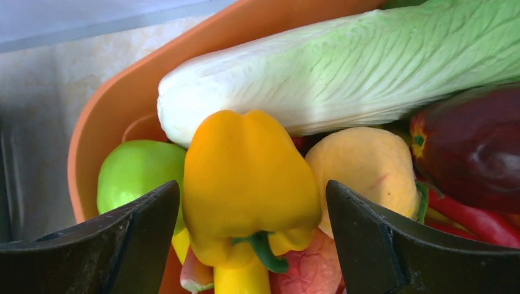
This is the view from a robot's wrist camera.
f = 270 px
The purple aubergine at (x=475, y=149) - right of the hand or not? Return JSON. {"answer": true}
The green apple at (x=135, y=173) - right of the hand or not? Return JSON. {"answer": false}
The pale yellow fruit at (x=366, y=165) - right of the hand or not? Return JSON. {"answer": true}
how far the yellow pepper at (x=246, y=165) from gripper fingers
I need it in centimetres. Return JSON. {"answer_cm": 2.2}
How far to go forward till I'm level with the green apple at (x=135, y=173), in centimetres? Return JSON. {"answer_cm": 2.2}
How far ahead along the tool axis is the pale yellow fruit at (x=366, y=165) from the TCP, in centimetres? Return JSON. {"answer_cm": 0.7}
